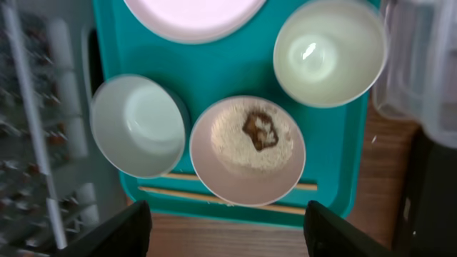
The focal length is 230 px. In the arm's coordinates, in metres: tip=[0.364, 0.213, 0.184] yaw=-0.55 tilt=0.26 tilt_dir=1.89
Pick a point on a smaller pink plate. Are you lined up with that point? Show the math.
Smaller pink plate: pixel (196, 21)
Going straight down, the gripper lands at: (257, 121)
Error right in the picture: about -0.074 m
Error up in the picture: about 0.105 m
Picture right, in the arm's axes = (cos(yaw), sin(yaw)) = (cos(-0.55), sin(-0.55)) = (0.853, -0.523)
Picture up, in the arm's axes = (-sin(yaw), cos(yaw)) = (0.523, 0.853)
Move = error right * picture right + error up * picture up = -0.074 * (0.853, -0.523) + 0.105 * (0.523, 0.853) = (-0.008, 0.128) m
Target = tip + move = (0.364, 0.213) + (-0.008, 0.128) = (0.356, 0.341) m
Length of the move = sqrt((-0.008)^2 + 0.128^2) = 0.128 m
Lined up (within 0.02 m)? 0.128 >= 0.02, so no
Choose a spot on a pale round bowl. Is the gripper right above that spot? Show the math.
Pale round bowl: pixel (138, 118)
Going straight down, the gripper lands at: (257, 121)
Error right in the picture: about -0.158 m
Error up in the picture: about -0.010 m
Picture right, in the arm's axes = (cos(yaw), sin(yaw)) = (cos(-0.55), sin(-0.55)) = (0.853, -0.523)
Picture up, in the arm's axes = (-sin(yaw), cos(yaw)) = (0.523, 0.853)
Move = error right * picture right + error up * picture up = -0.158 * (0.853, -0.523) + (-0.010) * (0.523, 0.853) = (-0.140, 0.074) m
Target = tip + move = (0.364, 0.213) + (-0.140, 0.074) = (0.224, 0.287) m
Length of the move = sqrt((-0.140)^2 + 0.074^2) = 0.158 m
Lined up (within 0.02 m)? 0.158 >= 0.02, so no
